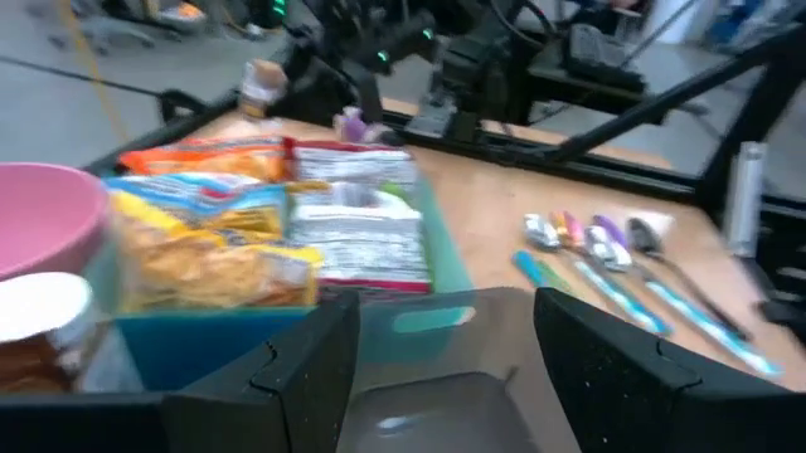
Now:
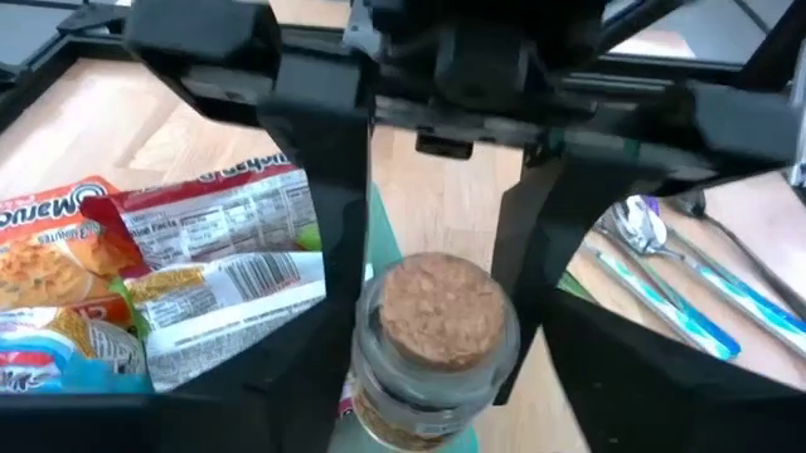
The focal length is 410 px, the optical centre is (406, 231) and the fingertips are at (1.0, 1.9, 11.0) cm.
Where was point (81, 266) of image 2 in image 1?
[265, 172]
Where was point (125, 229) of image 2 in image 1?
[297, 156]
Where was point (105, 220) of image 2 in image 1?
[287, 150]
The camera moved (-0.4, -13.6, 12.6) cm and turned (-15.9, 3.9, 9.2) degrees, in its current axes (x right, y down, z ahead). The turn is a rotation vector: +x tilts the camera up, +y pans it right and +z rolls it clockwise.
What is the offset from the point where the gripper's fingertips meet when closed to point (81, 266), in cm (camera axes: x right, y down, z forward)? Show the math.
Match in image 1: (265, 172)
Lens distortion: small
Corrected for the turn = (265, 172) rotated by (15.9, -3.9, -9.2) degrees = (202, 74)
Disparity in y = 74 - 266 = -192 px
Pixels from centre = 74 - 231 = -157 px
Depth = (focal length * move down - pixels from centre * move ahead) / disparity = (410 * (-13.6) - (-157) * 12.6) / (-192) = (-5576 - (-1978.2)) / (-192) = -3597.8 / (-192) = 18.7 cm
Right of the camera ~ -15.0 cm
Down from the camera ~ 1.6 cm
From the fingertips = (right, down, depth) - fingertips = (-15.0, 1.6, 18.7) - (1.0, 1.9, 11.0) = (-16.0, -0.3, 7.7) cm
Would closing now pinch that exact spot? no
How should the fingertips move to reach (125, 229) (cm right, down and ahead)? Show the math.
Match in image 1: (297, 156)
Lens distortion: small
Corrected for the turn = (297, 156) rotated by (15.9, -3.9, -9.2) degrees = (233, 50)
Disparity in y = 50 - 229 = -179 px
Pixels from centre = 50 - 231 = -181 px
Depth = (focal length * move down - pixels from centre * move ahead) / disparity = (410 * (-13.6) - (-181) * 12.6) / (-179) = (-5576 - (-2280.6)) / (-179) = -3295.4 / (-179) = 18.4 cm
Right of the camera ~ -12.8 cm
Down from the camera ~ -0.1 cm
From the fingertips = (right, down, depth) - fingertips = (-12.8, -0.1, 18.4) - (1.0, 1.9, 11.0) = (-13.8, -2.0, 7.4) cm
Would closing now pinch that exact spot? no
